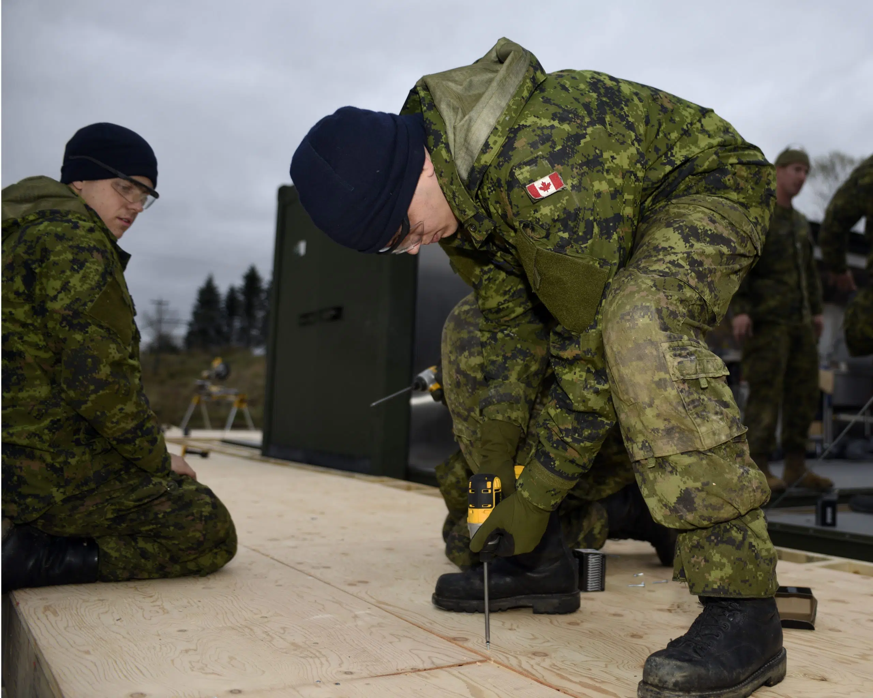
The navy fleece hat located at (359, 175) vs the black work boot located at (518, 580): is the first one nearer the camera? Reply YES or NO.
YES
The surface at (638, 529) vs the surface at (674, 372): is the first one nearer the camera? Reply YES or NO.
NO
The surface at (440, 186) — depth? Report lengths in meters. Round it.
1.9 m
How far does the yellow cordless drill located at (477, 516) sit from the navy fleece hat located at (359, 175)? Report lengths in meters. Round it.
0.6 m
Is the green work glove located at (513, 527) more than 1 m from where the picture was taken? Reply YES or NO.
YES
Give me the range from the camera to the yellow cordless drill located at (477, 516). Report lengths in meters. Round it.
1.9 m
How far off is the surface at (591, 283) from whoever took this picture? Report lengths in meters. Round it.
1.8 m
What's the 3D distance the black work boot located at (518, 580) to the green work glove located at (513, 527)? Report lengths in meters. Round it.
0.3 m
